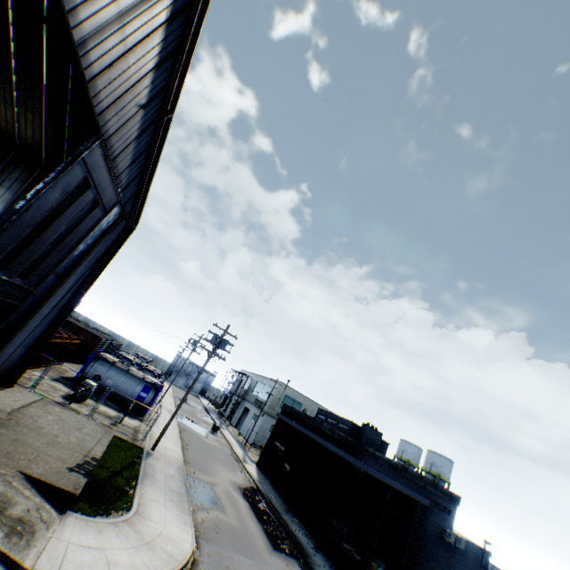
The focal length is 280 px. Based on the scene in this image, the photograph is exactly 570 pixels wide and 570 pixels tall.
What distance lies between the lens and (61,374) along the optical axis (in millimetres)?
24938

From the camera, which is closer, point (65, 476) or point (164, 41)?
point (164, 41)

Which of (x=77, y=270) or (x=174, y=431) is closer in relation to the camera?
(x=77, y=270)

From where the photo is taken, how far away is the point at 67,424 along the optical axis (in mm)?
14945

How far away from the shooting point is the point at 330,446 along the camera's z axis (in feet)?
70.7

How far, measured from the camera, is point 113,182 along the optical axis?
40.1ft

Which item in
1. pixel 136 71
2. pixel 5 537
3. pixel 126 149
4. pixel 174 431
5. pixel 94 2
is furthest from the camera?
pixel 174 431

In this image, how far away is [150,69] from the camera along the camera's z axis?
10.1 m

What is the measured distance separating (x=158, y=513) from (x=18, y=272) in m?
11.6

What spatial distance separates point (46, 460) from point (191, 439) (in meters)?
19.5

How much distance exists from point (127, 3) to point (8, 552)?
14.5 metres

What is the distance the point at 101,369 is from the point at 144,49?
2547 cm

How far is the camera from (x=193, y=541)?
1207cm

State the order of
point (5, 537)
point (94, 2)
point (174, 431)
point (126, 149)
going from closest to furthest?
1. point (94, 2)
2. point (5, 537)
3. point (126, 149)
4. point (174, 431)

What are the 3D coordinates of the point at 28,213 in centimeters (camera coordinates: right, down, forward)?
(-793, -222, 883)

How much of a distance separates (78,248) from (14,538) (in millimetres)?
10599

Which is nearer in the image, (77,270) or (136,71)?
(136,71)

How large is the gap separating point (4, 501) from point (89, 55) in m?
12.7

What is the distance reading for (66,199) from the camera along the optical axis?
10328mm

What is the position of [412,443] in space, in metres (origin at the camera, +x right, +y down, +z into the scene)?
(23.57, 29.32, 52.56)

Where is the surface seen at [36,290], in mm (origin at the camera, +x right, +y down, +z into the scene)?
(-10791, 252, 12398)

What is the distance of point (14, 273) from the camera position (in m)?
10.0

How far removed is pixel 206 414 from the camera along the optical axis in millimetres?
49469
